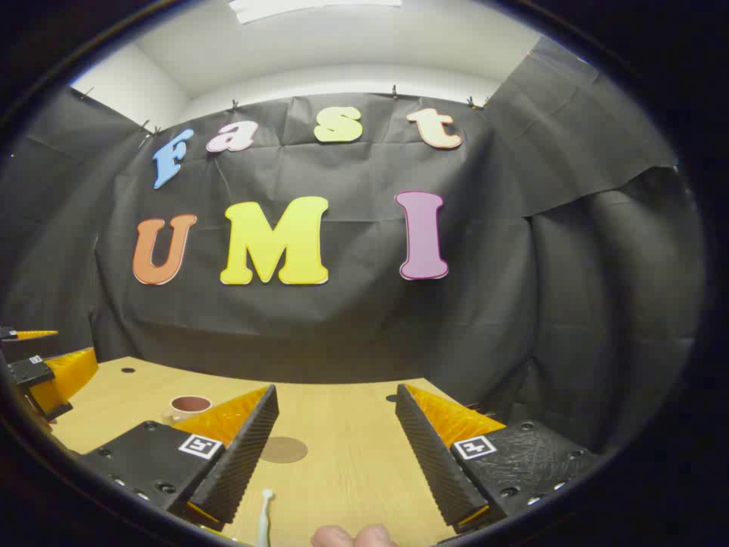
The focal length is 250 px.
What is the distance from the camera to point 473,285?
2.369 ft

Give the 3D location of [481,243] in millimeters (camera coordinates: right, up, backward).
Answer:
(393, 116, -748)

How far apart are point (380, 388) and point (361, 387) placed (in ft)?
0.196

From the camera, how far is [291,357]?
66.7 cm

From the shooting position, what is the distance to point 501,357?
2.208 feet

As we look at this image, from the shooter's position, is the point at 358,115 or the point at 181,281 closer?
the point at 181,281

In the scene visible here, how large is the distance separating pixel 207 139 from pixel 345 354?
3.919 feet

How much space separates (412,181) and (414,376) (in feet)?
2.398

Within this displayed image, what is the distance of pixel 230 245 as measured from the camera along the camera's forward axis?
70.2 centimetres

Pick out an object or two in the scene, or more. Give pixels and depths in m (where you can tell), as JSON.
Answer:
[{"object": "cup", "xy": [187, 407]}, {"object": "round brown coaster", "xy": [283, 450], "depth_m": 0.311}, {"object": "white toothbrush", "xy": [263, 518]}]

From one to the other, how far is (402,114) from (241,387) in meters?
1.352

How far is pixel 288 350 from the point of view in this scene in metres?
0.666

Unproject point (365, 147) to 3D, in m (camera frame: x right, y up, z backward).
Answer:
(0.016, 0.547, -0.816)

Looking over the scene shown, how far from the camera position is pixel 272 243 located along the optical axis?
712 mm

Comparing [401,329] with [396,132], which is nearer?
[401,329]

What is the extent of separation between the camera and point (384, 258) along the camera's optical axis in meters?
0.703

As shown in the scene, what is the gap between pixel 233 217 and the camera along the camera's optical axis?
2.369 feet
